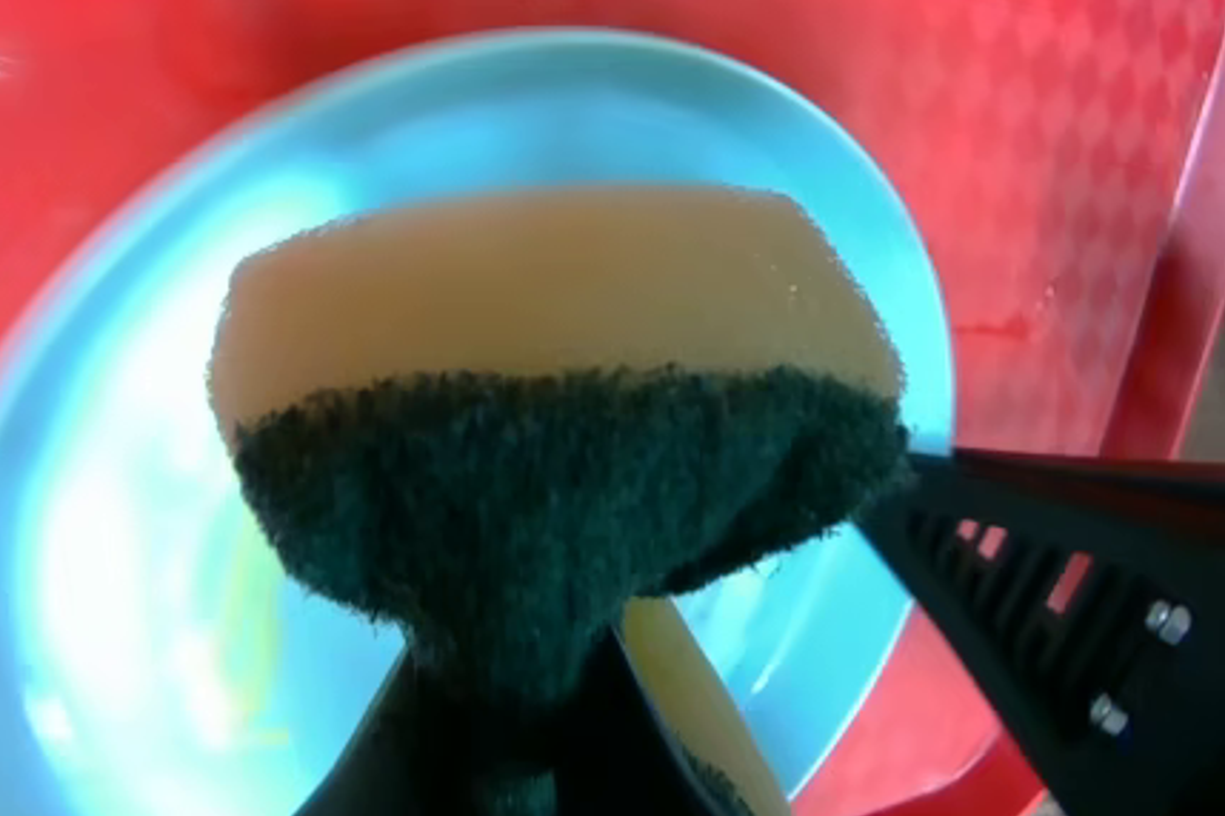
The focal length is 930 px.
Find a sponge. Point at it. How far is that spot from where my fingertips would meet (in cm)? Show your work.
Where the fingertips would meet: at (510, 641), depth ~ 9.5 cm
Sponge: at (558, 383), depth ~ 6.0 cm
Ahead = object depth - fingertip depth = 6.0 - 9.5 = -3.5 cm
Right of the fingertips ~ 0.3 cm
Down from the fingertips ~ -2.9 cm
Distance = sqrt(ahead**2 + right**2 + down**2) = sqrt((-3.5)**2 + 0.3**2 + (-2.9)**2) = 4.6 cm
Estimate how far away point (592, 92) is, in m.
0.152
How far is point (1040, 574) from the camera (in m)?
0.177
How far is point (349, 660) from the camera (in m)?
0.159
